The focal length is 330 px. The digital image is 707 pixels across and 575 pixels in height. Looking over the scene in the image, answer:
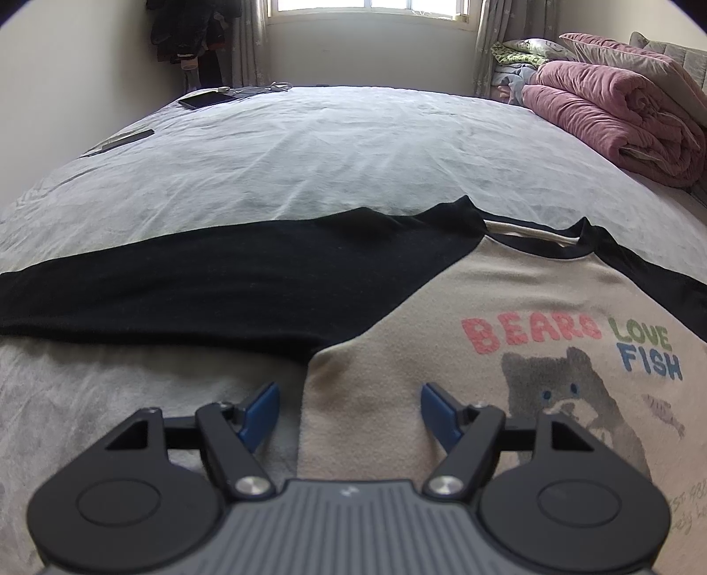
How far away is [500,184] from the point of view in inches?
15.23

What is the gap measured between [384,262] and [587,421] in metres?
0.175

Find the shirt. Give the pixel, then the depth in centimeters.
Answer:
(398, 309), 20.2 centimeters

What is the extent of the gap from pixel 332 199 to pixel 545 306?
22.3cm

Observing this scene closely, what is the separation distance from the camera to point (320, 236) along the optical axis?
0.263 m

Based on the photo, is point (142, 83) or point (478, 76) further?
point (478, 76)

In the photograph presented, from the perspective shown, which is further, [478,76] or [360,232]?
[478,76]

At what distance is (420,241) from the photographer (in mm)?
263

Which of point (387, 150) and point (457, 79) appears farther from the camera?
point (457, 79)

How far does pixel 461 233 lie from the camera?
0.273 metres

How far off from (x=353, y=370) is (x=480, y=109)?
1.102m

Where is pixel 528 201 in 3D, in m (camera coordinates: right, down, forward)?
(0.224, -0.137, 0.352)

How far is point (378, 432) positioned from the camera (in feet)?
0.483

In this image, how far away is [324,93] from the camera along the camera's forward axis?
97.3 centimetres

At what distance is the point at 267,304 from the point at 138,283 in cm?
11.7

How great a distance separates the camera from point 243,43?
1596 millimetres

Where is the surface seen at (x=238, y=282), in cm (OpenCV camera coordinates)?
(-7.6, -2.1, 21.9)

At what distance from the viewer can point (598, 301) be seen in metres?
0.217

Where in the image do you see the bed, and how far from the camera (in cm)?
[287,155], 43.0 cm
